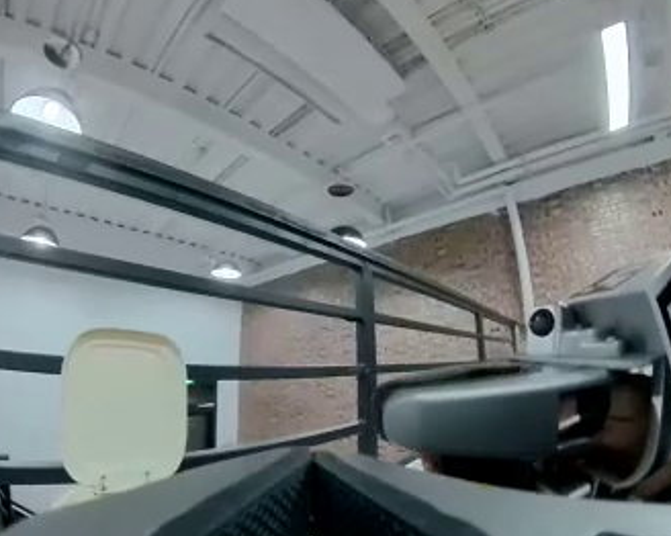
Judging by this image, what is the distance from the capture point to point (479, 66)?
2.72m

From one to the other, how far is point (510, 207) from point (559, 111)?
52.30 inches

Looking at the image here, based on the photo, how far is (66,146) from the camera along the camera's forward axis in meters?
0.46

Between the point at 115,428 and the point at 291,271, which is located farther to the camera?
the point at 291,271

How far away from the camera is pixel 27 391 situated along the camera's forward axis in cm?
286.8

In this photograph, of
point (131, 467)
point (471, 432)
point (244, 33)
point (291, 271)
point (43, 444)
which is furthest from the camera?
point (291, 271)

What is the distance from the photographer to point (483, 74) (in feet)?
9.22

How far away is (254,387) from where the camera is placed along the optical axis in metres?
5.70

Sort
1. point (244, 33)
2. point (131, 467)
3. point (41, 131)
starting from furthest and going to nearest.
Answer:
point (244, 33) > point (41, 131) > point (131, 467)

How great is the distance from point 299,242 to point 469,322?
148.54 inches

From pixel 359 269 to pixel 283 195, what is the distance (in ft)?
12.95

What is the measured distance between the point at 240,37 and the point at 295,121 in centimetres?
124.5

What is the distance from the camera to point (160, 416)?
415 mm

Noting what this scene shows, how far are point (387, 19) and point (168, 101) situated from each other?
7.075 feet

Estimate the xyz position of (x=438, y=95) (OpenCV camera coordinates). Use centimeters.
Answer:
(112.1, -186.1, 308.9)

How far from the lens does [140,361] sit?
42.2cm

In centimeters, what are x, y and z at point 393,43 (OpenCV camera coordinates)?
(55.7, -204.7, 253.0)

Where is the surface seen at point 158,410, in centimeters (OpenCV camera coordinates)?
(-28.3, 22.7, 41.7)

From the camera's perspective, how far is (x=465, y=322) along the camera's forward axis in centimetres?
406.5

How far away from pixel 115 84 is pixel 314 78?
72.54 inches

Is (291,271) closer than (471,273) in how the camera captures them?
No

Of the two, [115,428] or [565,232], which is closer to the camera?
[115,428]

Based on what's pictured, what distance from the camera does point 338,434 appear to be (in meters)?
0.80
